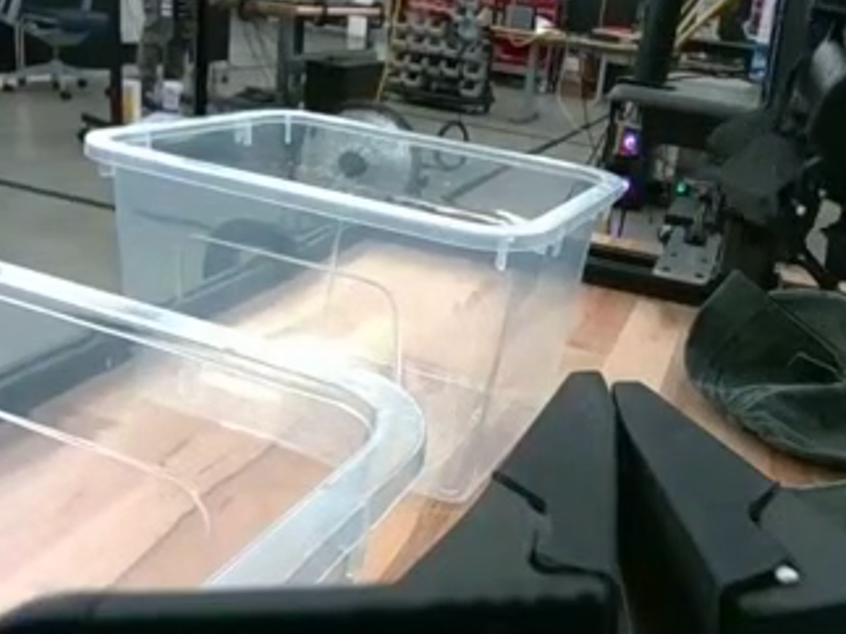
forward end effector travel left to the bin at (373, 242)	10.9 in
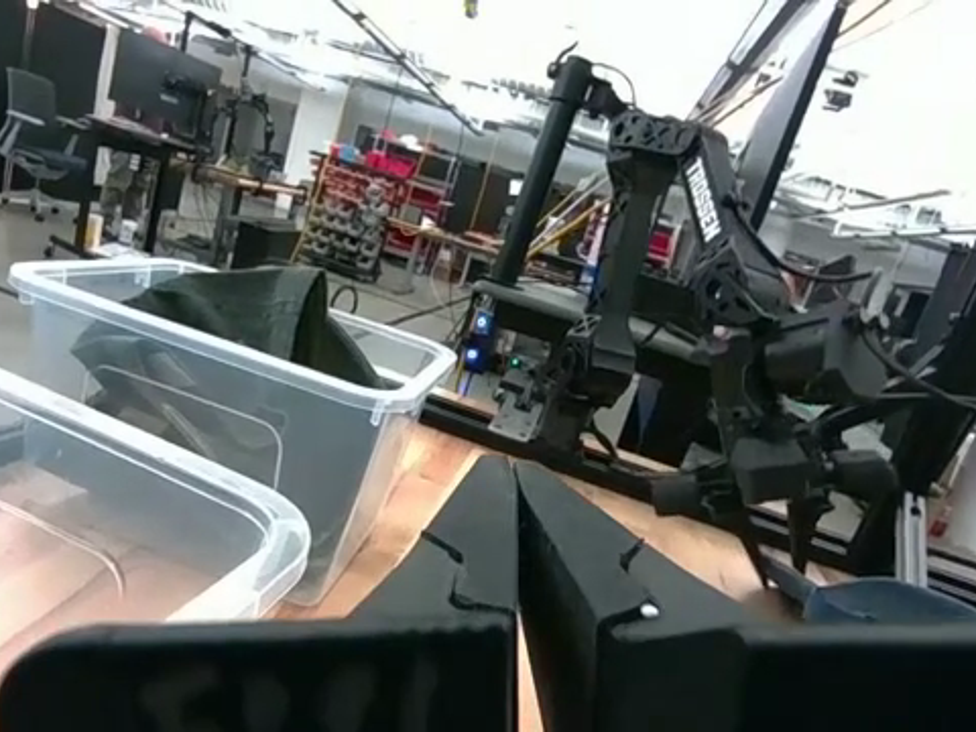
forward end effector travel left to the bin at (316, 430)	10.3 in
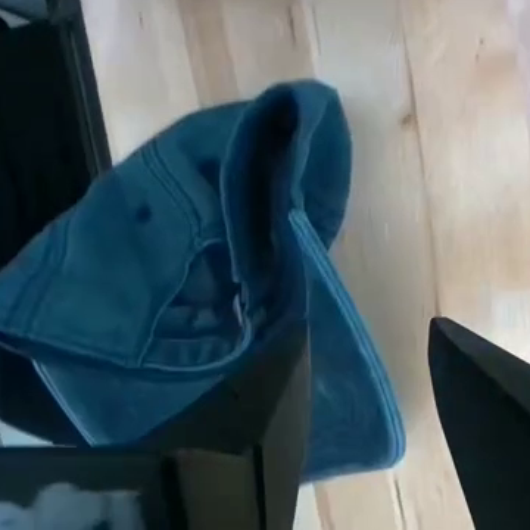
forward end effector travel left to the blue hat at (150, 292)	5.3 in
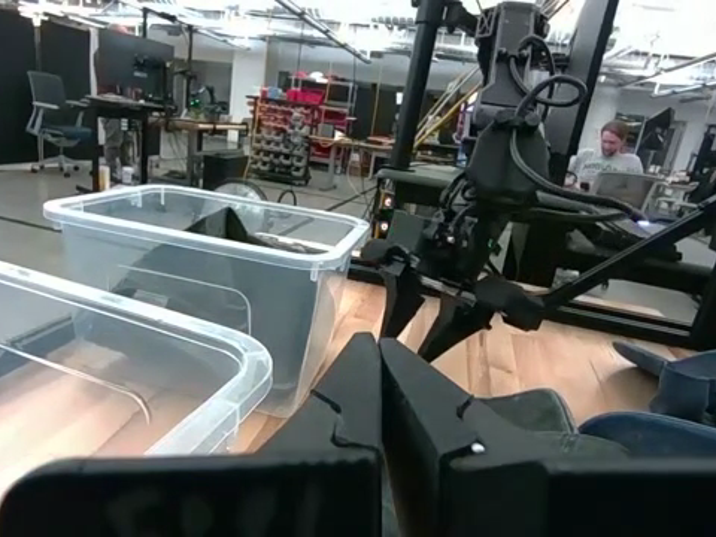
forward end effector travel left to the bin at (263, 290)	10.8 in
